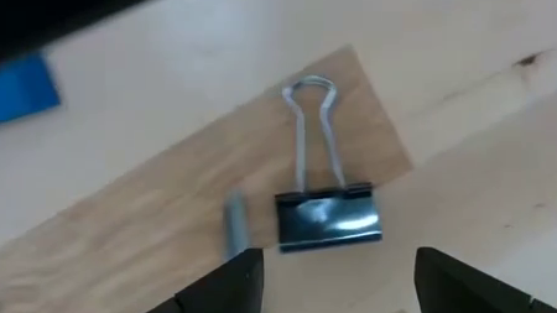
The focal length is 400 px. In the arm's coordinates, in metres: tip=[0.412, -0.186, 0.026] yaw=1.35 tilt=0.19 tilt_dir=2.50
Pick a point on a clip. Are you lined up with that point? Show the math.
Clip: pixel (328, 217)
Spot straight below the gripper: (329, 240)
Offset right in the picture ≈ 0.000 m
Offset up in the picture ≈ 0.008 m
Picture right, in the arm's axes = (cos(yaw), sin(yaw)) = (cos(1.35), sin(1.35)) = (0.219, 0.976)
Picture up, in the arm's axes = (-sin(yaw), cos(yaw)) = (-0.976, 0.219)
Move = offset right × picture right + offset up × picture up = 0.000 × (0.219, 0.976) + 0.008 × (-0.976, 0.219) = (-0.008, 0.002) m
Target = tip + move = (0.412, -0.186) + (-0.008, 0.002) = (0.404, -0.184) m
Length of the move = √((-0.008)² + 0.002²) = 0.008 m
Lined up (within 0.02 m)? 0.008 < 0.02, so yes
